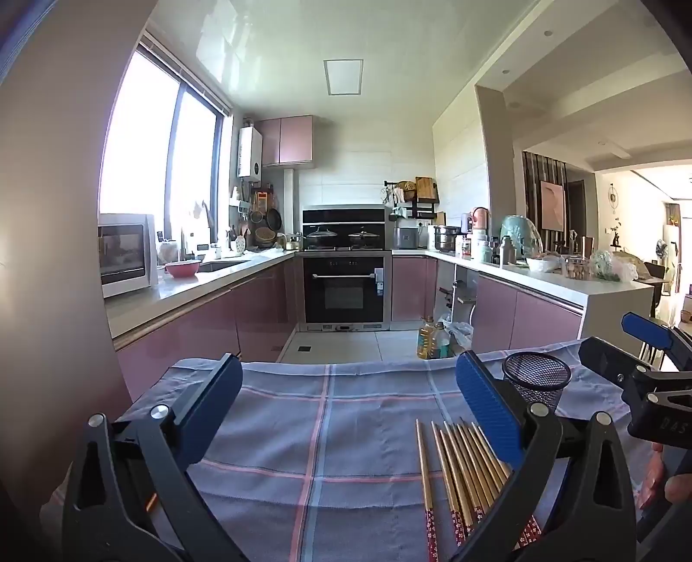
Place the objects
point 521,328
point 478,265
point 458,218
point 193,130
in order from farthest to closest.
1. point 458,218
2. point 193,130
3. point 478,265
4. point 521,328

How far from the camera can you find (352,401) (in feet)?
1.162

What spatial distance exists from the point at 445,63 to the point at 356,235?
183.1 cm

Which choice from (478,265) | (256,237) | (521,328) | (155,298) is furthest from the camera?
(256,237)

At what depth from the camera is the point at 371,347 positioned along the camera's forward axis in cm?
223.8

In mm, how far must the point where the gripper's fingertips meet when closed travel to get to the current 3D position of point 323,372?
331

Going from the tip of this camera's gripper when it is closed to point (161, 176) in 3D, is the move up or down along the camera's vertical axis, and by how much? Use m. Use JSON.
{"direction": "up", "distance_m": 0.711}

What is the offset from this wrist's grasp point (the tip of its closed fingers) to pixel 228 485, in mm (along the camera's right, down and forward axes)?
(-120, 172, 53)

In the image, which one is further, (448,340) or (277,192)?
(277,192)

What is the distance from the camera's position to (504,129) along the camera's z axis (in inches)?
63.89

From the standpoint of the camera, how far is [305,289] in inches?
98.80

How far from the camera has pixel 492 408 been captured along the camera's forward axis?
0.073 metres

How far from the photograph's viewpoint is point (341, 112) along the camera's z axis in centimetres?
249.2

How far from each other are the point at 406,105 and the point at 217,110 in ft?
6.112

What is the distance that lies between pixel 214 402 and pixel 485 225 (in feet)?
6.687

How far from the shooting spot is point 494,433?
6.8 cm

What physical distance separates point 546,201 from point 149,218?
162.77 inches

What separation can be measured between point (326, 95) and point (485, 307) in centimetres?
226.7

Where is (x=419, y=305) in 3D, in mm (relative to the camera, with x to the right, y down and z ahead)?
(693, 270, 2547)

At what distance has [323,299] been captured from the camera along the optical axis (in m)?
2.539

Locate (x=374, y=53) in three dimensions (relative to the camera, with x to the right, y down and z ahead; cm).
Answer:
(18.8, -164.2, 142.7)

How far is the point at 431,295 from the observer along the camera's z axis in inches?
95.74

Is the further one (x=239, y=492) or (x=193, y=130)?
(x=193, y=130)

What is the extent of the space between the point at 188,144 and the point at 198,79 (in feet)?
1.833

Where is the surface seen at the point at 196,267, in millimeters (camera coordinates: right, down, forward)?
(-680, -45, 1048)

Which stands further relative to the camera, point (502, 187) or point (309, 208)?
point (309, 208)

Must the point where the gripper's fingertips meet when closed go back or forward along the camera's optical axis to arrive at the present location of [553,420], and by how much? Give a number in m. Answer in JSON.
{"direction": "back", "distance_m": 0.079}
